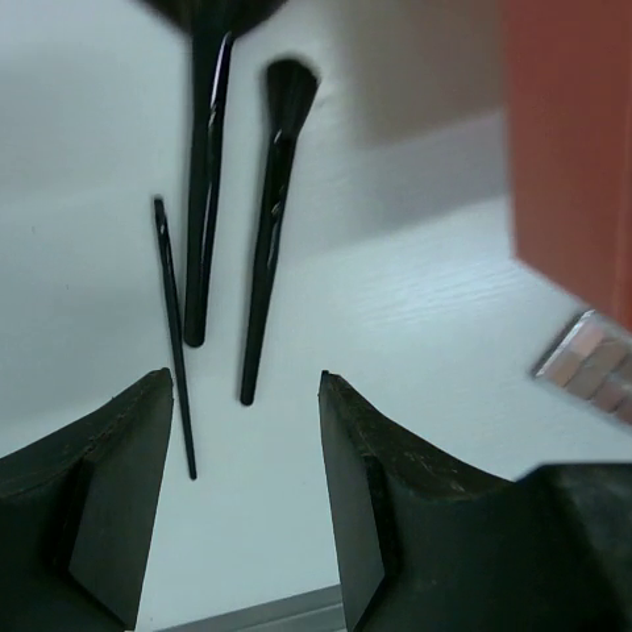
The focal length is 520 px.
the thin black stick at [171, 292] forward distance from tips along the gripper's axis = 9.0 cm
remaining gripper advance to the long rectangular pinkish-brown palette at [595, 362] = 8.9 cm
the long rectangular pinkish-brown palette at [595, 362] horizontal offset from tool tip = right: 19.9 cm
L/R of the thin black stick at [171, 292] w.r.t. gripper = left
